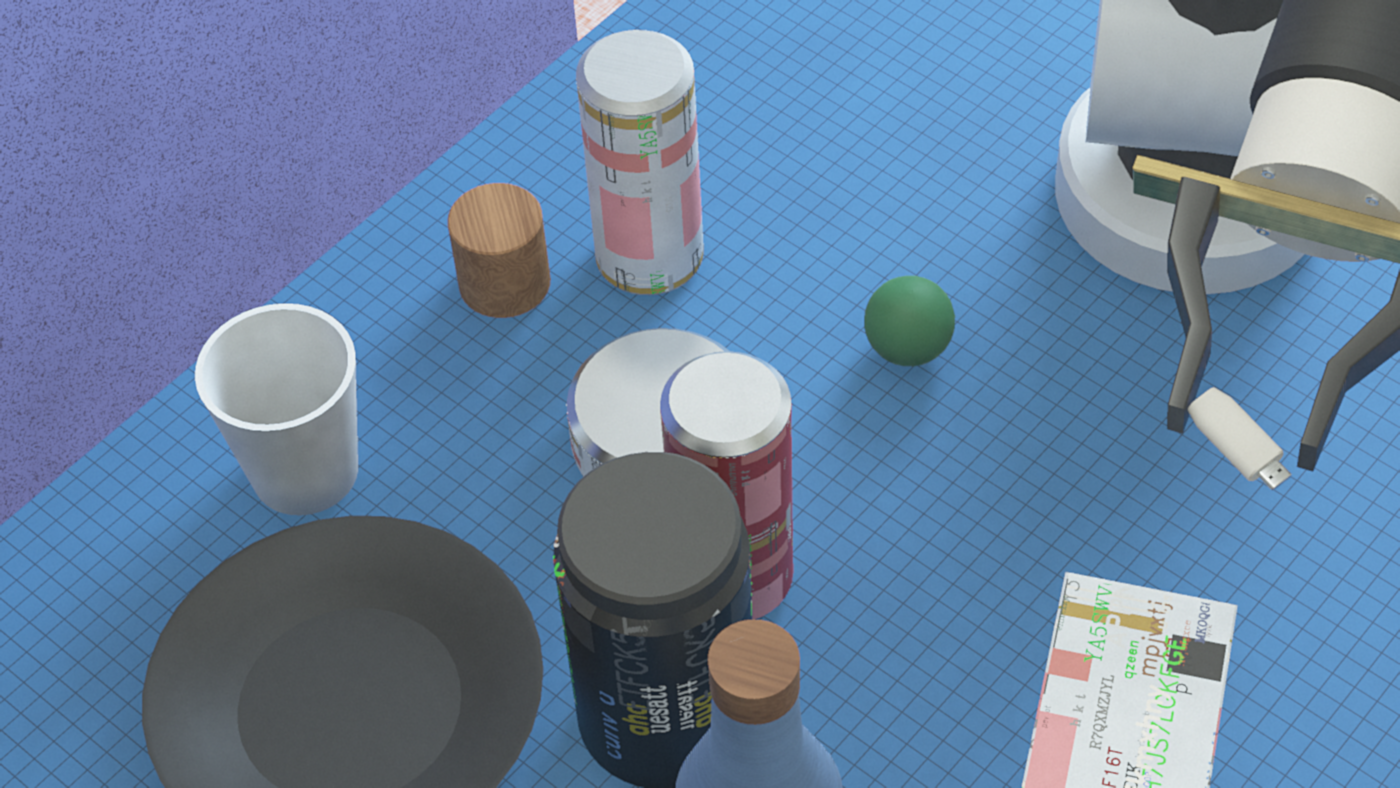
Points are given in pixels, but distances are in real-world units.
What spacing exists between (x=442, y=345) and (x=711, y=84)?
0.213m

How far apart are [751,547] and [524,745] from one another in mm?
125

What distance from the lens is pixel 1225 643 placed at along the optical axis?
2.704 feet

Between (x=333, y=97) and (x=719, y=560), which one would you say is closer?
(x=719, y=560)

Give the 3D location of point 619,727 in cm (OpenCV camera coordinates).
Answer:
(-3.2, 13.5, 100.0)

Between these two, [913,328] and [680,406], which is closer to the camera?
[680,406]

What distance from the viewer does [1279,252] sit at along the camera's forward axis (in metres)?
1.176

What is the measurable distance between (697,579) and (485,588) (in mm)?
181

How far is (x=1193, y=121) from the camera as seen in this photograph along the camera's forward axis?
1116mm

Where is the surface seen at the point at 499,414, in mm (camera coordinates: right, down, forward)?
(-94, 10, 1163)

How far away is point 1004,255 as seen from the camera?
1211 millimetres

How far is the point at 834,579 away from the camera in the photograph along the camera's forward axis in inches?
43.35

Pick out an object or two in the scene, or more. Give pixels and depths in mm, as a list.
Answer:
- plug (1239, 438): 787 mm
- cup (284, 386): 1136 mm

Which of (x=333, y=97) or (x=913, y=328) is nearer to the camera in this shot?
(x=913, y=328)

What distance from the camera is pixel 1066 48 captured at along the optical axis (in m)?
1.294

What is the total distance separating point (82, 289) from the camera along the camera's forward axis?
1.487m

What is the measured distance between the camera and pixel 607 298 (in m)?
1.203

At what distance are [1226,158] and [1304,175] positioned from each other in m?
0.357
